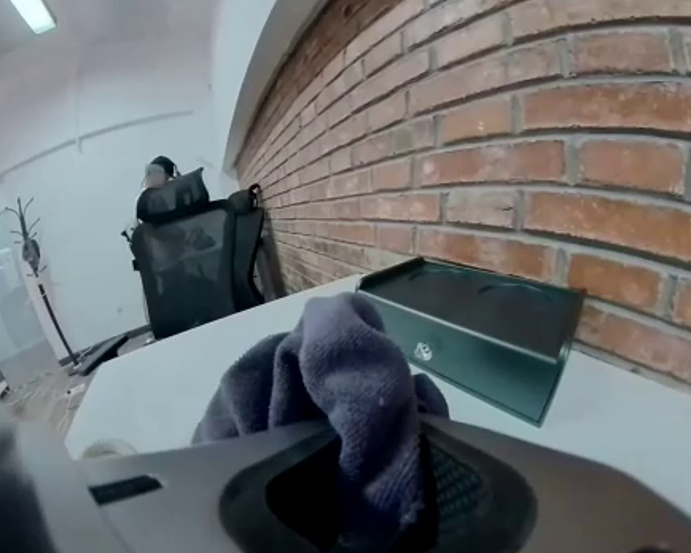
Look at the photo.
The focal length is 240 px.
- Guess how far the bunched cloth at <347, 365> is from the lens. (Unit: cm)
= 8.0
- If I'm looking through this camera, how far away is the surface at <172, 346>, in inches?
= 15.5
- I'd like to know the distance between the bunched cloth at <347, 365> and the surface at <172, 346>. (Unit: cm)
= 45.7
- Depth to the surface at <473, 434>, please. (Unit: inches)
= 2.7
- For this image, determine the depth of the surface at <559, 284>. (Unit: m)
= 0.215
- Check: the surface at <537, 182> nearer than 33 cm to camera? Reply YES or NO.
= YES
